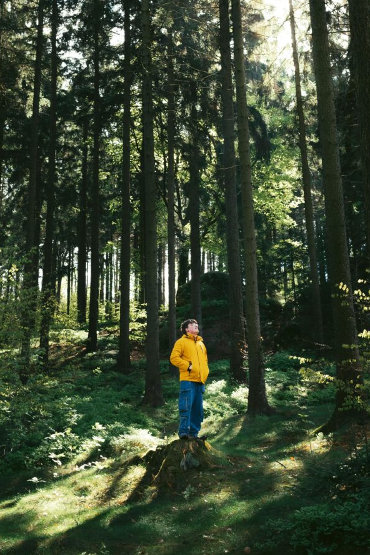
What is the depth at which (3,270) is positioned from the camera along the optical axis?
9610 millimetres

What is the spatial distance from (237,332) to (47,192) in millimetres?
10927

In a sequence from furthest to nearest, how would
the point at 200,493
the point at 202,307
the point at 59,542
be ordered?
the point at 202,307 → the point at 200,493 → the point at 59,542

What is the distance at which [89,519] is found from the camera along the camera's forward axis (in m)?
6.57

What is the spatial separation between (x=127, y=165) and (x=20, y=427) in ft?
37.0

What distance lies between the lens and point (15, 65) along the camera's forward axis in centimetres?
1924

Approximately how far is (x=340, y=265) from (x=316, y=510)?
216 inches

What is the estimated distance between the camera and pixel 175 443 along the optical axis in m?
7.84

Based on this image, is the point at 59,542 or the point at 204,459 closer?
the point at 59,542

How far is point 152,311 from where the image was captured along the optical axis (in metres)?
14.4

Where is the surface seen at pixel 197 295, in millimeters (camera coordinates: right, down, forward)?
(488, 699, 18629)

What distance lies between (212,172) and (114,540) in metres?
20.3

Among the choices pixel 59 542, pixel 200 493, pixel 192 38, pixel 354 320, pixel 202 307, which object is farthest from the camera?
pixel 202 307

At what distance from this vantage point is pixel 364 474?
184 inches

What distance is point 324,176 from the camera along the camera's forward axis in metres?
9.61

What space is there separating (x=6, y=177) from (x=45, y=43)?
7.94 m

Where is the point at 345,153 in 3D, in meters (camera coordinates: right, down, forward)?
(5.97, -4.60, 18.23)

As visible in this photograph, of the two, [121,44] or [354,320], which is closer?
[354,320]

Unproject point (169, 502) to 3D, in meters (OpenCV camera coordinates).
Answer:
(-0.21, 3.14, 6.83)

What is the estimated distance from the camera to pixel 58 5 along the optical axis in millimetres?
19227

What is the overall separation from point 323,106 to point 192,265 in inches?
404

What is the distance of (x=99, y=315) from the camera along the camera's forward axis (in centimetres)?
2885

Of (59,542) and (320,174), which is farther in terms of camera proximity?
(320,174)
